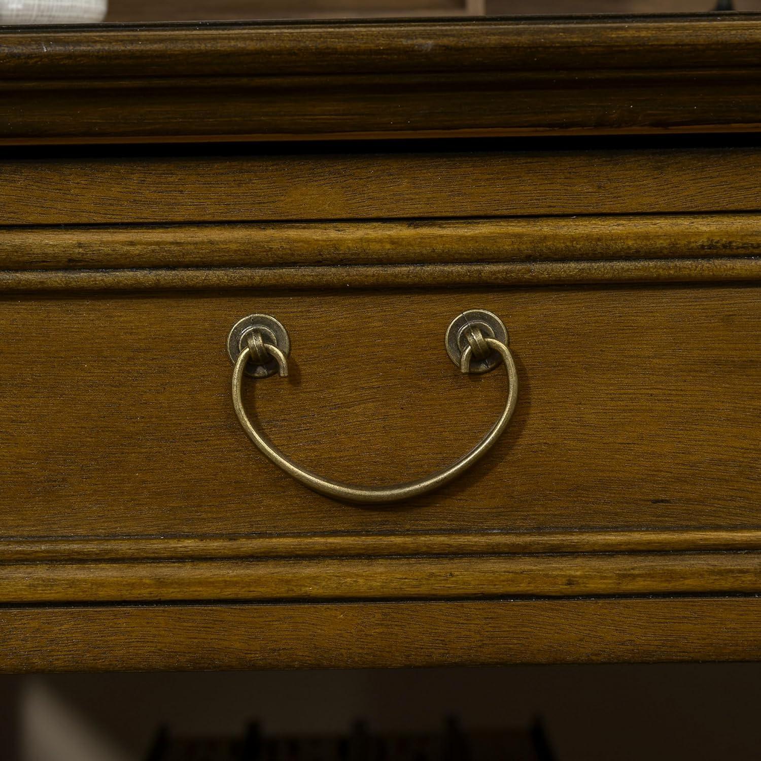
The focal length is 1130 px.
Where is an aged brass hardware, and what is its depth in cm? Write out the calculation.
Position in the image: (462, 348)
Opposite edges: (234, 396), (515, 394)
Span in pixels = √((515 - 234)² + (396 - 394)²) = 281 px
True span ≈ 8.9 cm
Depth = focal length · true span / span in pixels = 1130 · 8.9 / 281 = 35.8 cm
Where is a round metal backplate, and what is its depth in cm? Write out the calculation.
Position in the image: (269, 336)
Opposite edges: (254, 314), (264, 377)
Span in pixels = √((264 - 254)² + (377 - 314)²) = 64 px
True span ≈ 2.0 cm
Depth = focal length · true span / span in pixels = 1130 · 2.0 / 64 = 35.3 cm
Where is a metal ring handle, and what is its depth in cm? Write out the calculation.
Position in the image: (374, 491)
Opposite edges: (252, 441), (506, 427)
Span in pixels = √((506 - 252)² + (441 - 427)²) = 254 px
True span ≈ 8.0 cm
Depth = focal length · true span / span in pixels = 1130 · 8.0 / 254 = 35.6 cm
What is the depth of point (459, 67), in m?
0.332
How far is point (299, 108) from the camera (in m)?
0.341
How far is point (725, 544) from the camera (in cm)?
36.8
